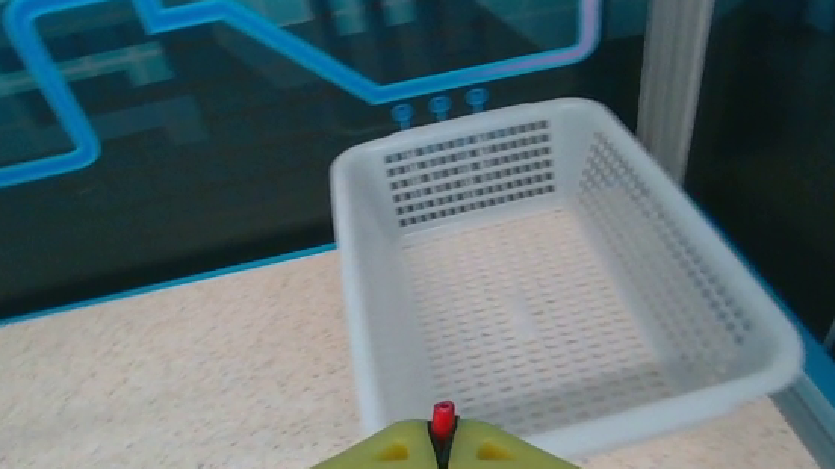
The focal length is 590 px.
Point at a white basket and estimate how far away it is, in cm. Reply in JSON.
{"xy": [536, 282], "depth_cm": 53.8}
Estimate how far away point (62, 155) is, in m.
0.53
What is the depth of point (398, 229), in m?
0.60
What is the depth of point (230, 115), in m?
0.54
